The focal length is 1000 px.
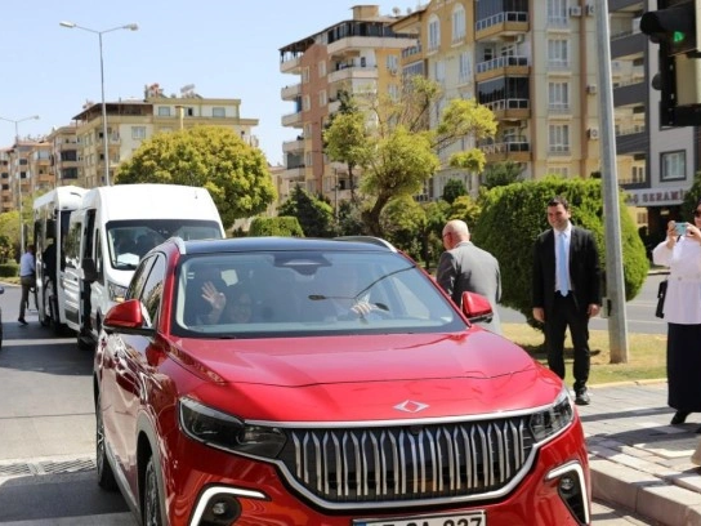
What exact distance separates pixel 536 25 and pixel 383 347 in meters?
62.4

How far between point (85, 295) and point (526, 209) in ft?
22.7

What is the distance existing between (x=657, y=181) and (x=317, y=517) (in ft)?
180

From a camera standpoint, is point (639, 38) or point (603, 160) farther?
point (639, 38)

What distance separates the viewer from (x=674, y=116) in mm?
6573

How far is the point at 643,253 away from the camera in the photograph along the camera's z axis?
14.3 m

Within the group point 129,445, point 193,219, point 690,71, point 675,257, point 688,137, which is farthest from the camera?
point 688,137

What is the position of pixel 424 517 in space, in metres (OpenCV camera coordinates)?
(0.28, 0.97, 3.83)

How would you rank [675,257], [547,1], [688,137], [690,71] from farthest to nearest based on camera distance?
[547,1] → [688,137] → [675,257] → [690,71]

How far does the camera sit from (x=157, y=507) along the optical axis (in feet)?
14.5

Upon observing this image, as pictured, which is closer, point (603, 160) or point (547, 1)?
point (603, 160)

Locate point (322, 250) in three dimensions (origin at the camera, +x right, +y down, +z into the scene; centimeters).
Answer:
(-16, -7, 587)

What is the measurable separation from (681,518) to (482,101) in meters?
62.5

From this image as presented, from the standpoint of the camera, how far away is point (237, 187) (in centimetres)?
7372

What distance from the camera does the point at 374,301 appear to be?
18.1ft

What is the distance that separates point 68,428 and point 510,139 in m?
58.2

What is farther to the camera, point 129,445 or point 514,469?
point 129,445

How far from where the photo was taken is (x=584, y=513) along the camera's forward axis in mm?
4261

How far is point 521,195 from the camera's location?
13.9 m

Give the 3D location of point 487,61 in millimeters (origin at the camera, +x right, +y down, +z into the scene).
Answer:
(9024, -13271, 66421)

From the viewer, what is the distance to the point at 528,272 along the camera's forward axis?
13647 millimetres

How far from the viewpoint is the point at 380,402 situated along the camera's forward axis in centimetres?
397

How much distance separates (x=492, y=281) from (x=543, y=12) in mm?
58706
